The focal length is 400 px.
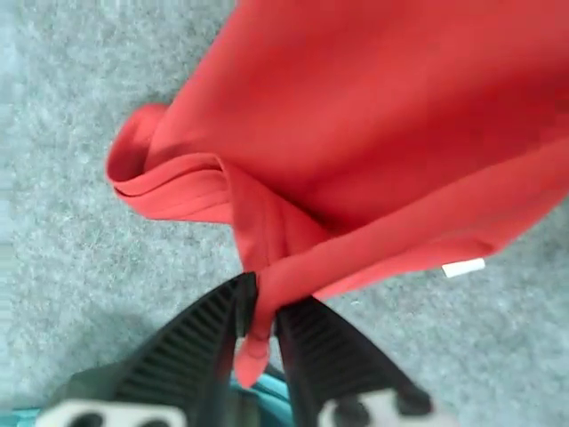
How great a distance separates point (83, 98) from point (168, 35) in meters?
0.051

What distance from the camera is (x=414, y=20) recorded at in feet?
0.447

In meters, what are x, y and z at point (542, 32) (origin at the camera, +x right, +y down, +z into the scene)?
(0.083, -0.058, 0.128)

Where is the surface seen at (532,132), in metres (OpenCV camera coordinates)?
(0.085, -0.028, 0.138)

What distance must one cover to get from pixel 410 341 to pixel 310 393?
0.326 feet

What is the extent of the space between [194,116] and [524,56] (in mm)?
116

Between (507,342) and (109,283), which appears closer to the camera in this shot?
(507,342)

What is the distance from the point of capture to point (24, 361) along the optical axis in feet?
0.796

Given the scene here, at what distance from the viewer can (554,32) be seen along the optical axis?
0.128 m

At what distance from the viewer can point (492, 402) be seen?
167 mm

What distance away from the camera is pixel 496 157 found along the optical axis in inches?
5.61

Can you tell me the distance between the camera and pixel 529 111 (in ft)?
0.448

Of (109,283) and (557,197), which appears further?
(109,283)

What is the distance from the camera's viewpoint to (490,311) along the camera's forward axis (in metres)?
0.157

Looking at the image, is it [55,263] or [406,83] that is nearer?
[406,83]

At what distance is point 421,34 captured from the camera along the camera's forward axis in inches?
5.40

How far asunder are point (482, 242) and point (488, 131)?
0.129 ft

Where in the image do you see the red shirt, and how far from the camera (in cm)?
(373, 133), 14.8 cm
